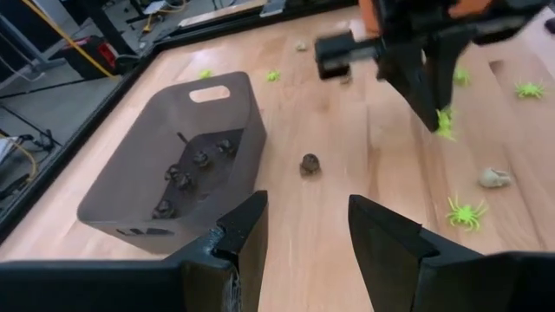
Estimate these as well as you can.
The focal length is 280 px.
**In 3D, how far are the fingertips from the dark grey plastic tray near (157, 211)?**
26.0 cm

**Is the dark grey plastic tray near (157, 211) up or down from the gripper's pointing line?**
down

